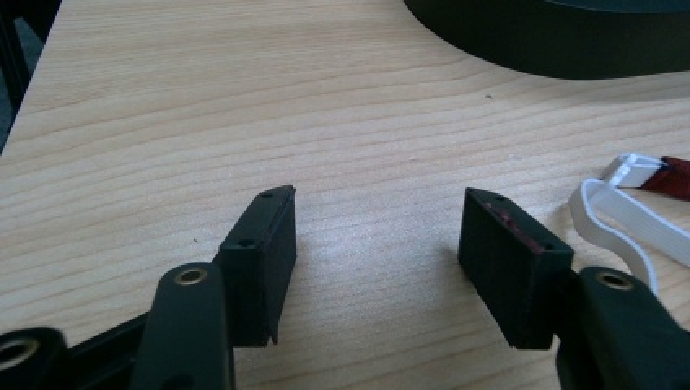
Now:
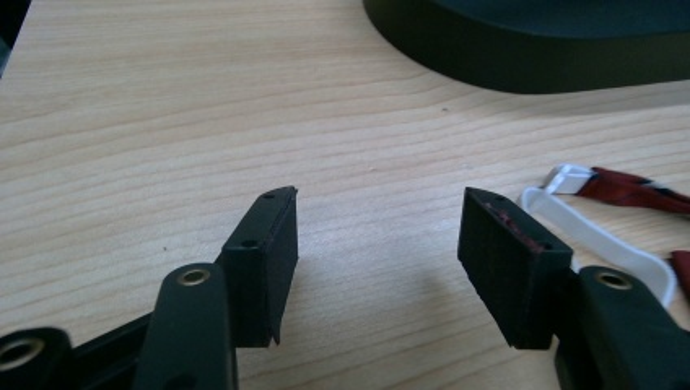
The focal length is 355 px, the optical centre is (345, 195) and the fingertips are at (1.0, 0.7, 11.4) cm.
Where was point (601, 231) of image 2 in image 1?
[674, 228]
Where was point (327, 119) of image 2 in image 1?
[363, 106]
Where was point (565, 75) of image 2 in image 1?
[624, 57]
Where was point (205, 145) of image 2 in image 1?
[236, 133]
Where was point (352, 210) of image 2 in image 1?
[391, 202]
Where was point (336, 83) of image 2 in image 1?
[371, 69]
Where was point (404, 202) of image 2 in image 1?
[447, 194]
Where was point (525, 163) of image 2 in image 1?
[580, 154]
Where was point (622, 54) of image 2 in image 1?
out of view
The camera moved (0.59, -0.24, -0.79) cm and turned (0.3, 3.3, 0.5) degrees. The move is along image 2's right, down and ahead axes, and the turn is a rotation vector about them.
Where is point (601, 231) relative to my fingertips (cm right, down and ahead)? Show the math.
Same point in image 1: (674, 228)
Lens distortion: small
Without the rotation = (674, 228) rotated by (-0.3, -3.3, -0.5) degrees = (638, 226)
Parallax in x = 638 - 601 = 37 px
Pixels from centre = 638 - 345 = 293 px
Depth = (focal length * move right - pixels from centre * move ahead) / parallax = (355 * 0.59 - 293 * (-0.79)) / 37 = (209.45 - (-231.47)) / 37 = 440.92 / 37 = 11.9 cm
Right of the camera = (x - centre x) * depth / focal length = (601 - 345) * 11.9 / 355 = 8.6 cm
Down from the camera = (y - centre y) * depth / focal length = (231 - 195) * 11.9 / 355 = 1.2 cm
Offset = (right, down, depth) - fingertips = (8.6, 1.2, 11.9) - (1.0, 0.7, 11.4) = (7.6, 0.5, 0.5) cm
Between the fingers? no
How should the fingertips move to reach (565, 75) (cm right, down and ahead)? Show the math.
Same point in image 1: (624, 57)
Lens distortion: small
Without the rotation = (624, 57) rotated by (-0.3, -3.3, -0.5) degrees = (591, 63)
Parallax in x = 591 - 565 = 26 px
Pixels from centre = 591 - 345 = 246 px
Depth = (focal length * move right - pixels from centre * move ahead) / parallax = (355 * 0.59 - 246 * (-0.79)) / 26 = (209.45 - (-194.34)) / 26 = 403.79 / 26 = 15.5 cm
Right of the camera = (x - centre x) * depth / focal length = (565 - 345) * 15.5 / 355 = 9.6 cm
Down from the camera = (y - centre y) * depth / focal length = (75 - 195) * 15.5 / 355 = -5.2 cm
Offset = (right, down, depth) - fingertips = (9.6, -5.2, 15.5) - (1.0, 0.7, 11.4) = (8.6, -5.9, 4.1) cm
Between the fingers? no
